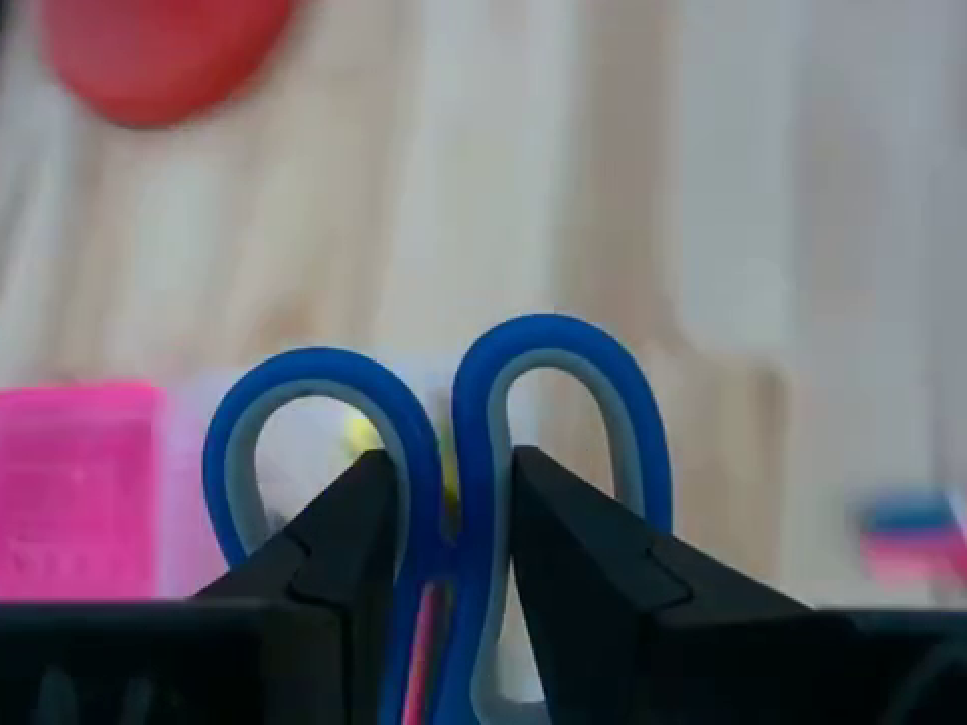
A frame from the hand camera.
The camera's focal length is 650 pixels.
**How far do the fingertips need to slide left or right to match up with the small blue-handled scissors located at 538,341?**
1.2 cm right, more or less.

**Please tell me the depth of the small blue-handled scissors located at 538,341 as seen from the camera.**
Looks like 10.3 cm.

**I'm the arm. In my wrist camera, how far is the small blue-handled scissors located at 538,341 above or below where I'm pointing?**
Nudge it 2.4 cm up.

